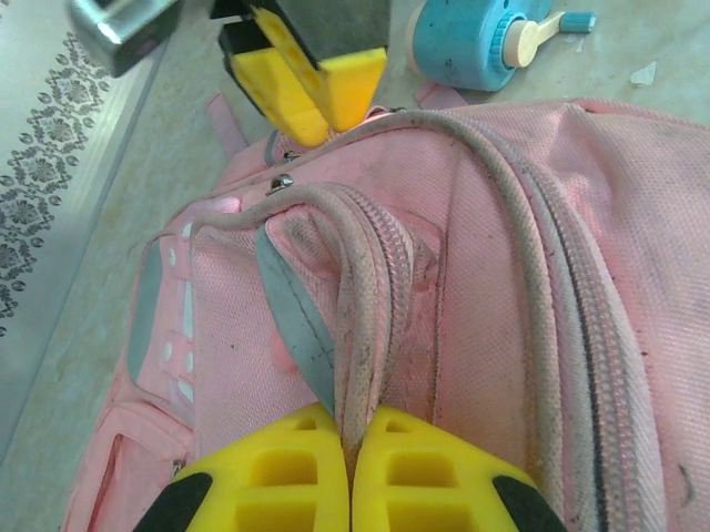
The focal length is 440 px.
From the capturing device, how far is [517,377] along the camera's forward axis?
3.46 inches

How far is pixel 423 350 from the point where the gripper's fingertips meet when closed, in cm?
2.4

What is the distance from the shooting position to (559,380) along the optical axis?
0.268ft

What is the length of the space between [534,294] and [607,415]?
0.082ft

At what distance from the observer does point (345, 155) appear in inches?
5.53

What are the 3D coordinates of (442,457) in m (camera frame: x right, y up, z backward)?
(0.015, -0.030, -0.071)

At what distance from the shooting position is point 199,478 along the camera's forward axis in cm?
6.3

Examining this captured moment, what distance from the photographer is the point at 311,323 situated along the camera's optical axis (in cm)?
10.4

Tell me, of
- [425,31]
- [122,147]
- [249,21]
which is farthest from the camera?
[122,147]

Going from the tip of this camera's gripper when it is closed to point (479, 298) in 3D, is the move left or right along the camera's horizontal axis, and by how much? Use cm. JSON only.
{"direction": "right", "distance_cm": 2.9}

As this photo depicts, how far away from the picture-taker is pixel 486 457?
0.227 ft

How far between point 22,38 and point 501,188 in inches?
26.61

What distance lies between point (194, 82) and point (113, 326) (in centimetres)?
31.7

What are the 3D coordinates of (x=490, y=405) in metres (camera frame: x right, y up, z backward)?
(0.030, -0.028, -0.090)

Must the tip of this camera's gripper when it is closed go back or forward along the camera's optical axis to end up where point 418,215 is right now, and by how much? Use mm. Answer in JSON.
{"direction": "forward", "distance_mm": 19}

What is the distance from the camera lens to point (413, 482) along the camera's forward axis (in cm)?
7.2

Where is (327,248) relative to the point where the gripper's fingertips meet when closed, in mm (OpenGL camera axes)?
(-6, 39, -10)

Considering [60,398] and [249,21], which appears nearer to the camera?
[249,21]

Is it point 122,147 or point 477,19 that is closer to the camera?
point 477,19

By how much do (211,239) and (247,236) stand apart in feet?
0.062

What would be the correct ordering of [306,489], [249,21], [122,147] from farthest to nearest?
1. [122,147]
2. [249,21]
3. [306,489]

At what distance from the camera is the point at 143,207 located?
0.522 meters

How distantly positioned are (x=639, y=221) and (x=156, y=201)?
0.511m

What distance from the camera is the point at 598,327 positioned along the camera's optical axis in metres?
0.082

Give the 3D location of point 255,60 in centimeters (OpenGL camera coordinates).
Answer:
(-4.9, 11.1, -23.1)

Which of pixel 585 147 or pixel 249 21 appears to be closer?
pixel 585 147

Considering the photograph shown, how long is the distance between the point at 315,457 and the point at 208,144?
18.70 inches
